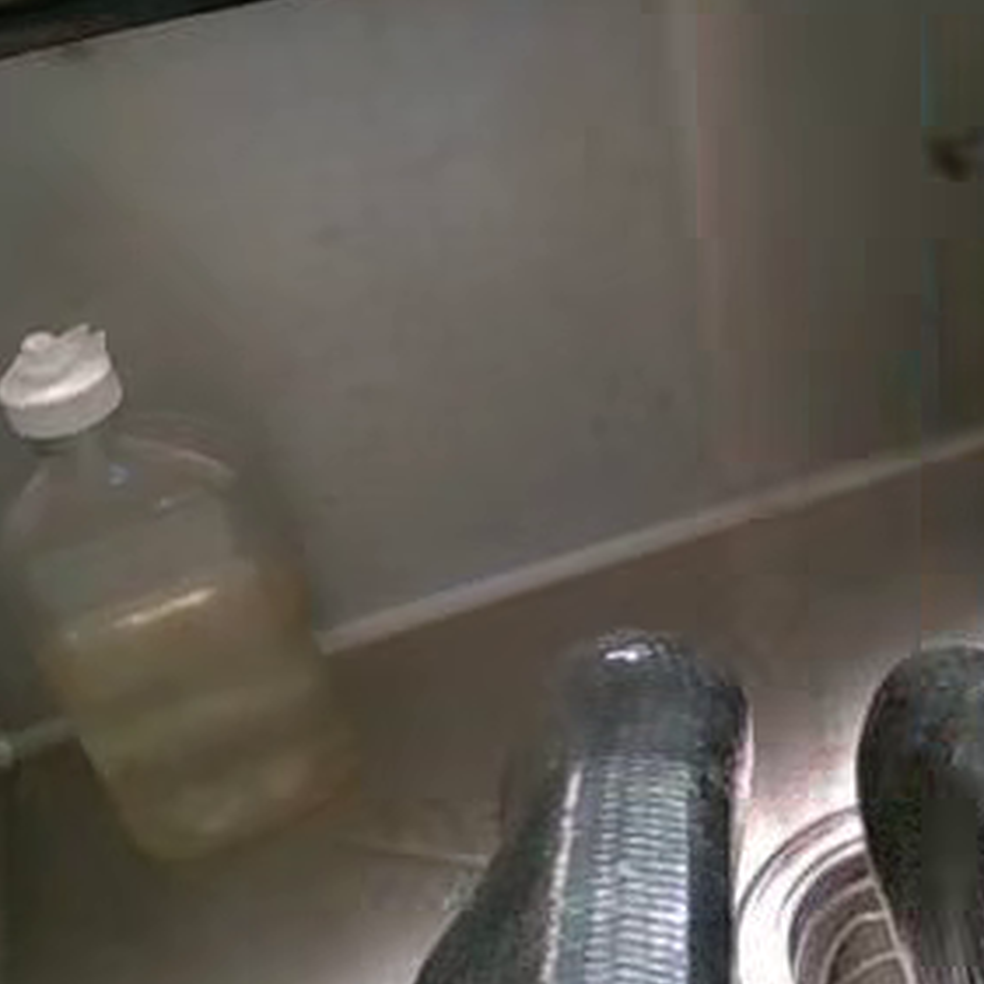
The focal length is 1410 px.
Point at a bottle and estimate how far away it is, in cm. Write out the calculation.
Location: (162, 597)
Edges: (36, 639), (267, 523)
Size in pixels = √((267 - 36)² + (639 - 523)²) = 258 px
Physical size ≈ 7.4 cm
Distance = focal length · physical size / size in pixels = 1410 · 7.4 / 258 = 40.4 cm
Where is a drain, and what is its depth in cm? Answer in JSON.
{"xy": [824, 978], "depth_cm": 40.7}
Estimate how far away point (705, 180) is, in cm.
46.3
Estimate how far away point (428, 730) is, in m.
0.484
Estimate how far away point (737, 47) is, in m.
0.440
